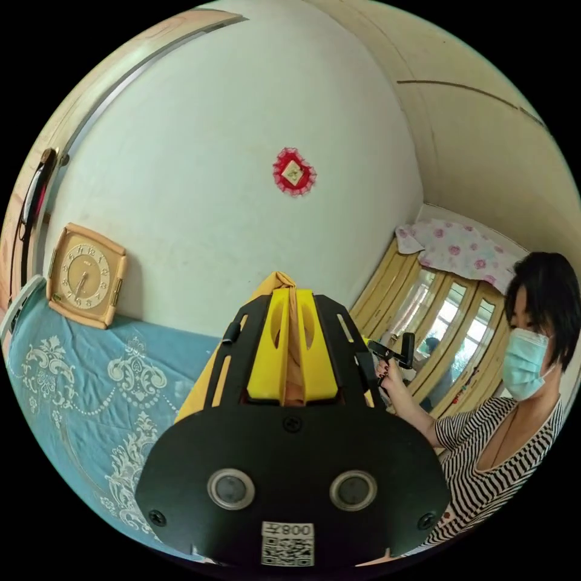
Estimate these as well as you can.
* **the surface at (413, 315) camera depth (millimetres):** 1329
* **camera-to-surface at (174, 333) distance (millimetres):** 755
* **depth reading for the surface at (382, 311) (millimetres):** 1494
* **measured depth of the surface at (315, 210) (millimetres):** 942
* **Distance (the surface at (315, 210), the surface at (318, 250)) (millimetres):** 268
